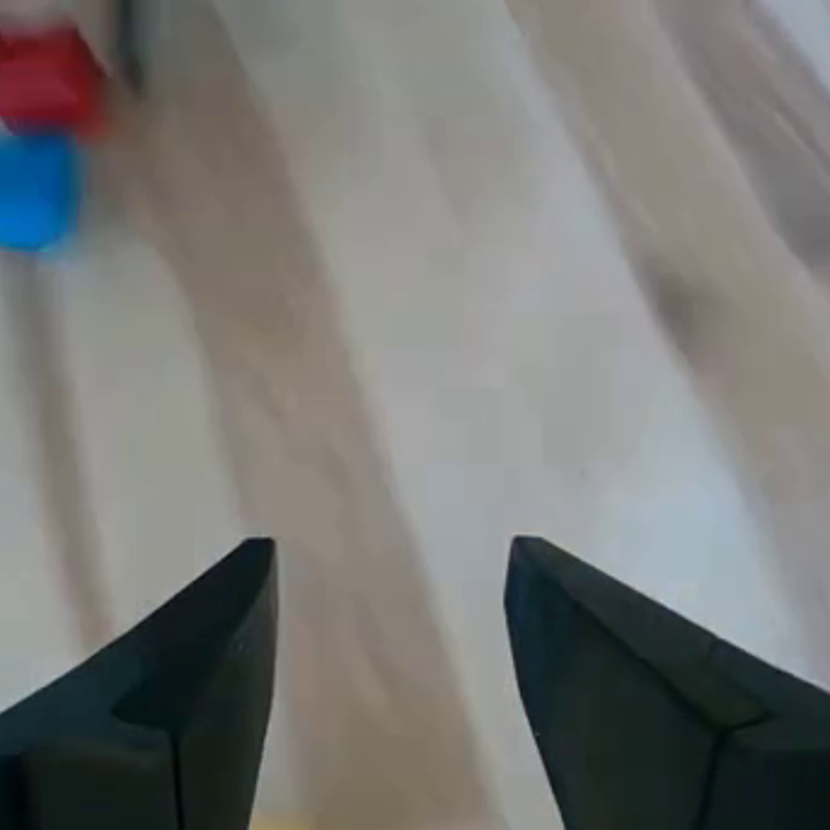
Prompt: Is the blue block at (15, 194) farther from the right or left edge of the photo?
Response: Right.

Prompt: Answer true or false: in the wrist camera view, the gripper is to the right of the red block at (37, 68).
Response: True.

